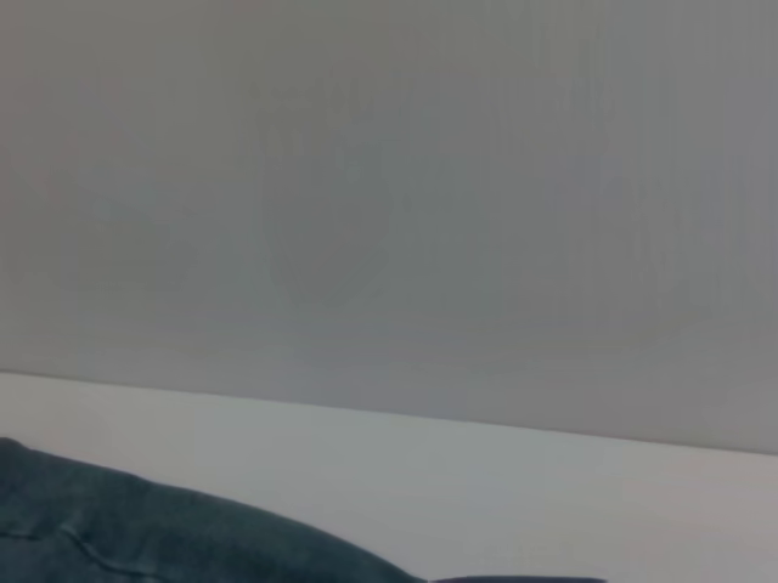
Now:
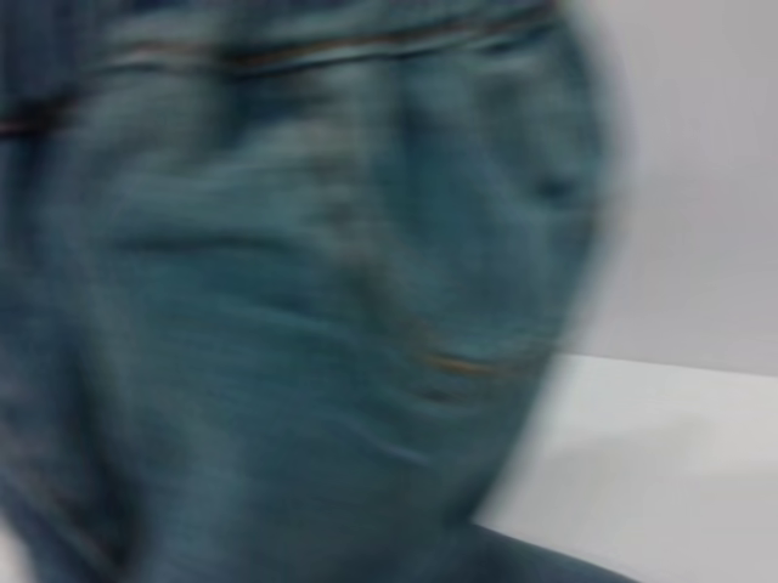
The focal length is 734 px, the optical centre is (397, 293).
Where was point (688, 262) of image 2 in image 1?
[247, 315]
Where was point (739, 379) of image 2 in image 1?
[286, 407]
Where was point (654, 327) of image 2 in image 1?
[231, 367]
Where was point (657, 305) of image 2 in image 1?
[231, 349]
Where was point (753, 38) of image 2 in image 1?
[264, 154]
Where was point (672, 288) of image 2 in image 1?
[239, 335]
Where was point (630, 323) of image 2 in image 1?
[215, 364]
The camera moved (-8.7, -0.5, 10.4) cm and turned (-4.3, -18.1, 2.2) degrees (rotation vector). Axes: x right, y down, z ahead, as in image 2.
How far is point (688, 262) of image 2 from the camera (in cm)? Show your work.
Same point in image 1: (247, 315)
Lens distortion: small
Without the rotation = (247, 315) rotated by (4.3, 18.1, -2.2) degrees = (481, 261)
Parallax in x = 481 - 688 = -207 px
Pixels from centre = 481 - 397 = 84 px
Depth = (focal length * move right - pixels from centre * move ahead) / parallax = (734 * (-8.7) - 84 * 10.4) / (-207) = (-6385.8 - 873.6) / (-207) = -7259.4 / (-207) = 35.1 cm
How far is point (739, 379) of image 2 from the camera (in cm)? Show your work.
Same point in image 1: (286, 407)
Lens distortion: small
Without the rotation = (286, 407) rotated by (4.3, 18.1, -2.2) degrees = (523, 351)
Parallax in x = 523 - 739 = -216 px
Pixels from centre = 523 - 397 = 126 px
Depth = (focal length * move right - pixels from centre * move ahead) / parallax = (734 * (-8.7) - 126 * 10.4) / (-216) = (-6385.8 - 1310.4) / (-216) = -7696.2 / (-216) = 35.6 cm
